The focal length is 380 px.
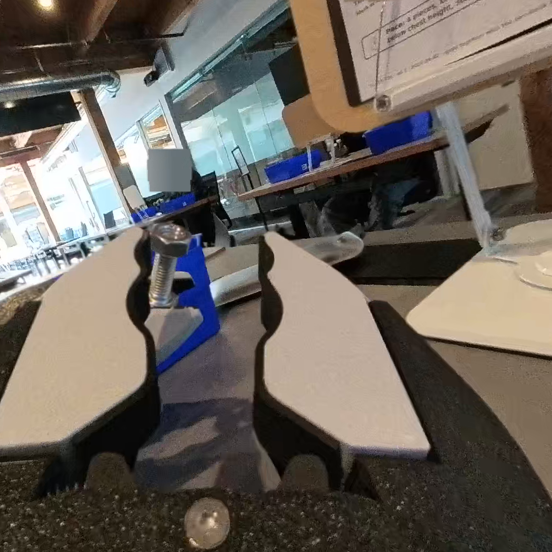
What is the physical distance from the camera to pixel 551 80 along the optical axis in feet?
6.52

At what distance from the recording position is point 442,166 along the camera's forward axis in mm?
3848

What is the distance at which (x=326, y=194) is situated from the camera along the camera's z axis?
2005 mm

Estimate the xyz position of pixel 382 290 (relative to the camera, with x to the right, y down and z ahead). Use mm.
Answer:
(93, 12, 377)

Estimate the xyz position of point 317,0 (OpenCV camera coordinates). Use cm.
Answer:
(3.1, -23.5, 32.4)

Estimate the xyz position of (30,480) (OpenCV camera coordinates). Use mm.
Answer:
(-37, 31, 52)

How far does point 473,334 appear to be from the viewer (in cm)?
26.6

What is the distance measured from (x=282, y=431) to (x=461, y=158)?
32.9cm

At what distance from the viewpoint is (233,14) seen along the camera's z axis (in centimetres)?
440.6

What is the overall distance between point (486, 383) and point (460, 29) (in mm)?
224

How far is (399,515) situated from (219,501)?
0.92 inches

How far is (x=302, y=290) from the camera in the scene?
0.10m

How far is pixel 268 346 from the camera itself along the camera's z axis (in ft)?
0.27

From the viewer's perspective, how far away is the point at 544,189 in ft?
7.26

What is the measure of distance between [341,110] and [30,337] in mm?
334

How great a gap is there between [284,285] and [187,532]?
0.201ft

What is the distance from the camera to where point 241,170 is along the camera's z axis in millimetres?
3954
